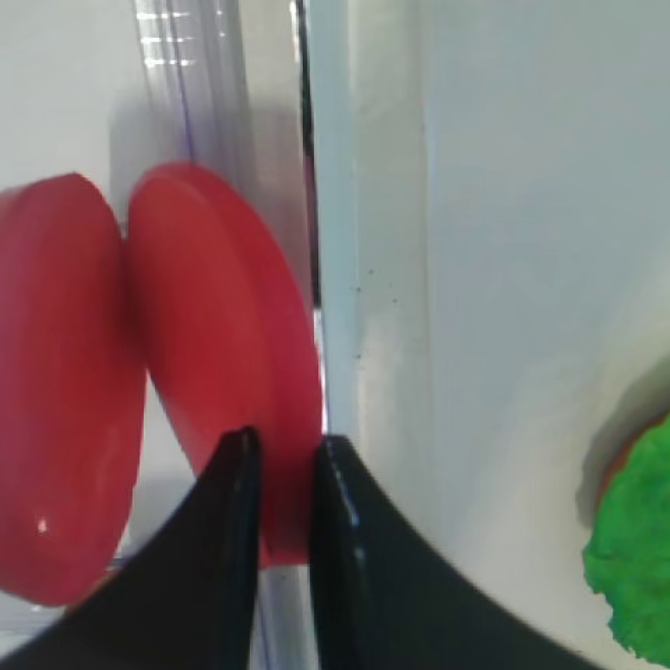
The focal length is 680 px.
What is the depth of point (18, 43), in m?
0.151
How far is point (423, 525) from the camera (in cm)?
21.2
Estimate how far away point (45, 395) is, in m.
0.111
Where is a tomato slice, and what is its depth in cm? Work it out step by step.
Pixel: (36, 377)
Edges: (35, 183), (35, 600)
Apparent span = 600 - 183 = 417 px
Actual span ≈ 7.0 cm
Depth = focal length * actual span / apparent span = 680 * 7.0 / 417 = 11.4 cm
